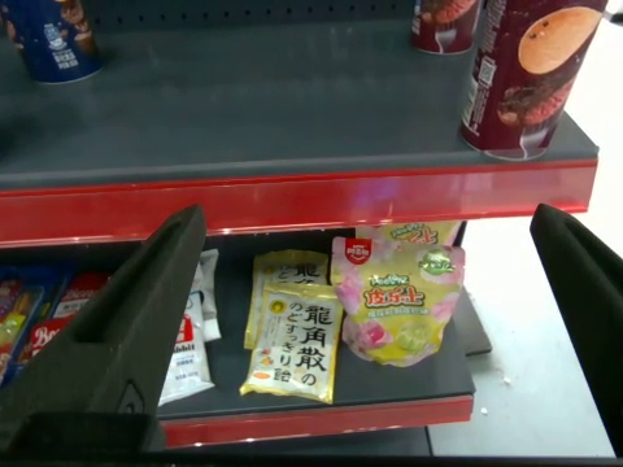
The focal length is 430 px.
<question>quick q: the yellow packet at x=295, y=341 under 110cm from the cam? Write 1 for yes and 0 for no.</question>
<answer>1</answer>
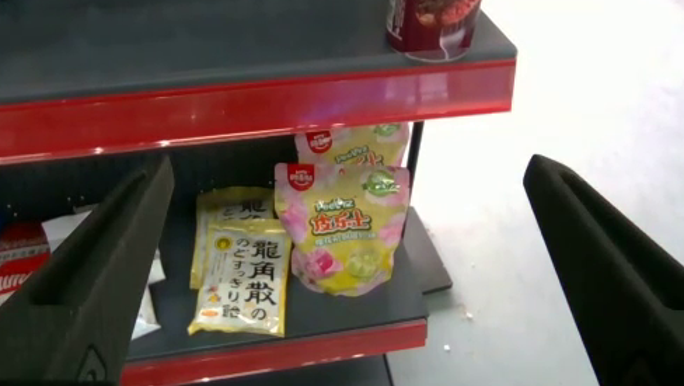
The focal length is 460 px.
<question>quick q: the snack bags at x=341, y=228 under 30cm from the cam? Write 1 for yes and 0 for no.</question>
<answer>0</answer>
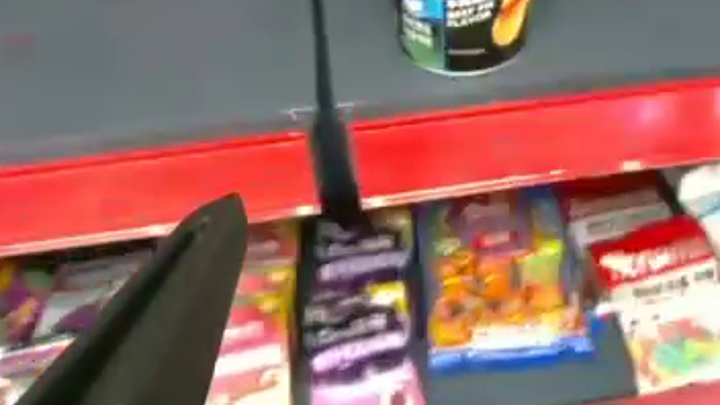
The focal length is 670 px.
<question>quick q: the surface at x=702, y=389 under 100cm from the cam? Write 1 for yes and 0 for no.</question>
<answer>1</answer>
